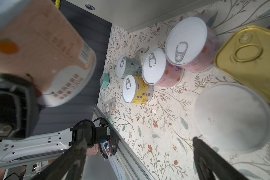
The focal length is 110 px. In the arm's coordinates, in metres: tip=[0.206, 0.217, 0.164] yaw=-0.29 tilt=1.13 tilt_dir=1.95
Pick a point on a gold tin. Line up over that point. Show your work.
Gold tin: at (262, 69)
Going straight down, the gripper lands at: (210, 132)
Offset right in the image ≈ 0.082 m
Offset up in the image ≈ 0.065 m
Image right, in the arm's axes = (cos(yaw), sin(yaw)) = (cos(-0.29), sin(-0.29)) = (0.958, -0.286)
Image up, in the arm's axes = (-sin(yaw), cos(yaw)) = (0.286, 0.958)
Move = offset right × image right + offset up × image up = 0.082 × (0.958, -0.286) + 0.065 × (0.286, 0.958) = (0.097, 0.039) m
Target = tip + move = (0.206, 0.217) + (0.097, 0.039) = (0.303, 0.256) m
Distance to move = √(0.097² + 0.039²) = 0.105 m
Lined up before the move (within 0.02 m)? 0.105 ≥ 0.02, so no
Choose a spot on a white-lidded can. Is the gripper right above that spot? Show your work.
White-lidded can: at (234, 118)
Going straight down, the gripper lands at: (210, 132)
Offset right in the image ≈ 0.053 m
Offset up in the image ≈ 0.020 m
Image right, in the arm's axes = (cos(yaw), sin(yaw)) = (cos(-0.29), sin(-0.29)) = (0.958, -0.286)
Image up, in the arm's axes = (-sin(yaw), cos(yaw)) = (0.286, 0.958)
Move = offset right × image right + offset up × image up = 0.053 × (0.958, -0.286) + 0.020 × (0.286, 0.958) = (0.056, 0.004) m
Target = tip + move = (0.206, 0.217) + (0.056, 0.004) = (0.262, 0.221) m
Distance to move = √(0.056² + 0.004²) = 0.056 m
Lined up (within 0.02 m)? 0.056 ≥ 0.02, so no
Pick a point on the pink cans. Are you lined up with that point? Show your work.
Pink cans: at (172, 77)
Going straight down, the gripper lands at: (210, 132)
Offset right in the image ≈ -0.041 m
Offset up in the image ≈ 0.097 m
Image right, in the arm's axes = (cos(yaw), sin(yaw)) = (cos(-0.29), sin(-0.29)) = (0.958, -0.286)
Image up, in the arm's axes = (-sin(yaw), cos(yaw)) = (0.286, 0.958)
Move = offset right × image right + offset up × image up = -0.041 × (0.958, -0.286) + 0.097 × (0.286, 0.958) = (-0.012, 0.105) m
Target = tip + move = (0.206, 0.217) + (-0.012, 0.105) = (0.194, 0.322) m
Distance to move = √((-0.012)² + 0.105²) = 0.106 m
Lined up (within 0.02 m)? 0.106 ≥ 0.02, so no
